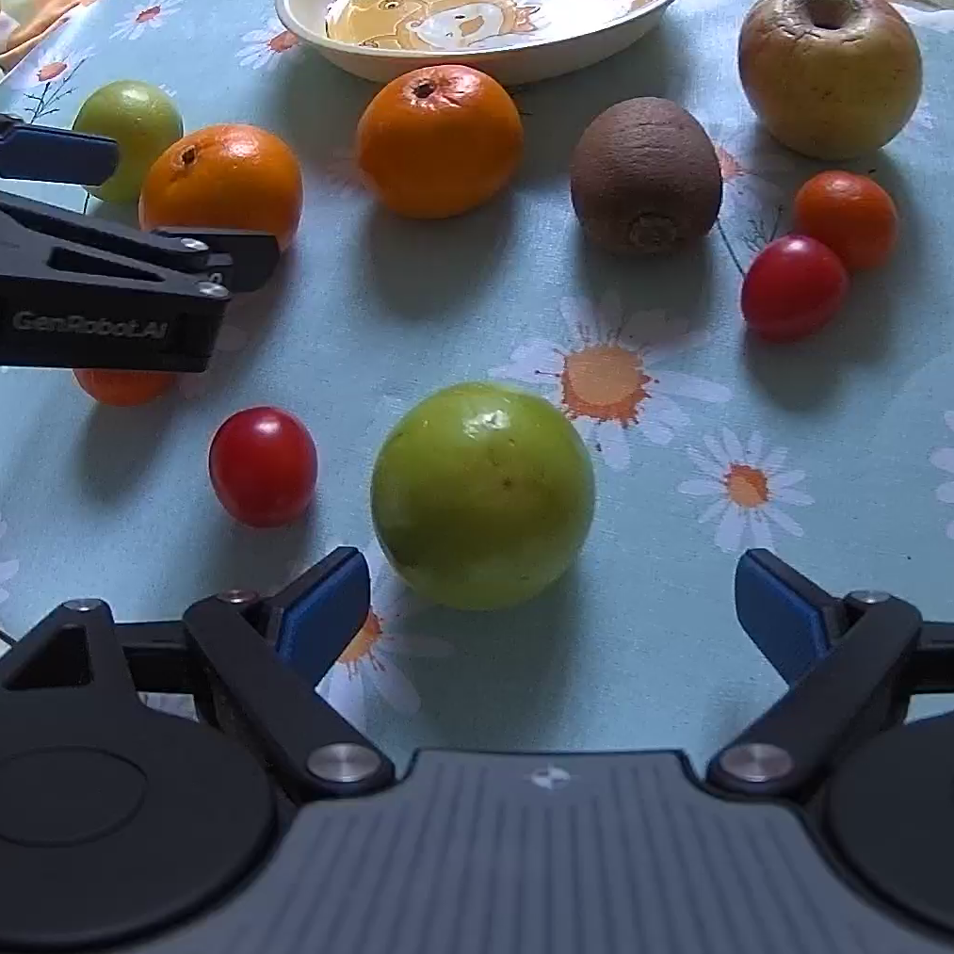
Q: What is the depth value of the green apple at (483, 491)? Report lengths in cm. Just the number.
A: 14.6
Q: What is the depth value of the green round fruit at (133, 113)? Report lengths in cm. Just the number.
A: 23.3
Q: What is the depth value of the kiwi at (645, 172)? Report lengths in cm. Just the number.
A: 20.5
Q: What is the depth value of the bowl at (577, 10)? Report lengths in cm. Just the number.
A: 29.6
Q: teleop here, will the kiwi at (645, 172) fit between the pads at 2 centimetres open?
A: No.
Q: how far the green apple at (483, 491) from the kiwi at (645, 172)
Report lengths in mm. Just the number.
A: 114
